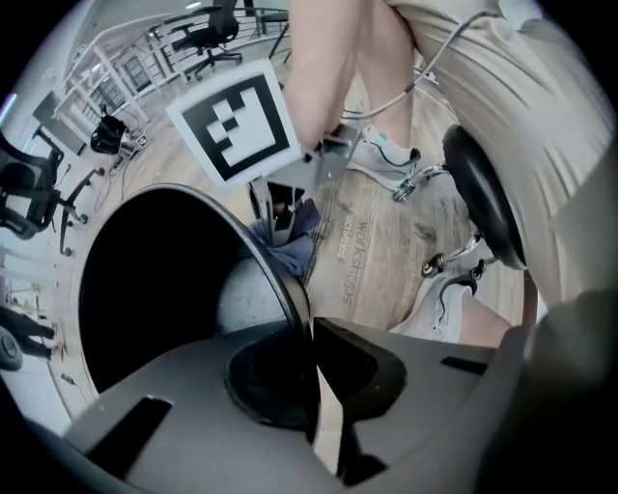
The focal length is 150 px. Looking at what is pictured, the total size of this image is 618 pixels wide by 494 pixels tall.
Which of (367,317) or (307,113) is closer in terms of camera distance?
(307,113)

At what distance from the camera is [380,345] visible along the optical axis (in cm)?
5.8

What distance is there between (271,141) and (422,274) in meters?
0.401

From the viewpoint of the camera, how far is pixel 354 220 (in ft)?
1.105

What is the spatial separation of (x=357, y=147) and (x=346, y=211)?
0.167 m

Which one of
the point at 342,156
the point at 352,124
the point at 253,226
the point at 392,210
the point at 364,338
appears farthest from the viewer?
the point at 352,124

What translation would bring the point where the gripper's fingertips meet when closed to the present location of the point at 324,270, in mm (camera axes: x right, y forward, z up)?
(22, 195, 2)

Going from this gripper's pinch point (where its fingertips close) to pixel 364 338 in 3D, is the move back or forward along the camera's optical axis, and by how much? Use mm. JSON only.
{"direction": "back", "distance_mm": 42}

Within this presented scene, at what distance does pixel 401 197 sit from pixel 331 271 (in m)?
0.270

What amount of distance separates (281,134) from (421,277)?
0.401 meters

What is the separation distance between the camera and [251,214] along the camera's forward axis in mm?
327

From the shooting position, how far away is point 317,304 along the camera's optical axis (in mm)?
287

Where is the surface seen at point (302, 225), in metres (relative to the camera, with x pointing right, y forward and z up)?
(-0.011, 0.210, 0.031)

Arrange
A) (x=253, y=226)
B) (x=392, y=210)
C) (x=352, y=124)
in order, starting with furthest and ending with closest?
1. (x=352, y=124)
2. (x=392, y=210)
3. (x=253, y=226)

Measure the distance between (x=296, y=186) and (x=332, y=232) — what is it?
219 mm

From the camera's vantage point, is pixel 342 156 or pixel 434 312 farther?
pixel 434 312

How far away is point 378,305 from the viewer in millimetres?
289

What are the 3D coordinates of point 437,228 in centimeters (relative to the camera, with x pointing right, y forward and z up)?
(37.2, 34.6, 5.3)

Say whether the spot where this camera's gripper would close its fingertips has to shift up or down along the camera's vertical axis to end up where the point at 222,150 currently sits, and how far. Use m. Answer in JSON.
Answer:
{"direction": "up", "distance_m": 0.112}

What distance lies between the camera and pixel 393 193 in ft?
1.182

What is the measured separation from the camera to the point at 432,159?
42.6 cm

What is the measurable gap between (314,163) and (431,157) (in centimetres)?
64.0

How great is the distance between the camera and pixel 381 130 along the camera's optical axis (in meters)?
0.257

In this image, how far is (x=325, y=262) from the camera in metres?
0.309

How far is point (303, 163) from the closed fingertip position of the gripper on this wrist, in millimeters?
119

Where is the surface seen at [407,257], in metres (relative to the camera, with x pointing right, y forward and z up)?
(0.239, 0.320, -0.027)

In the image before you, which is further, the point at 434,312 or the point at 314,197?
the point at 314,197
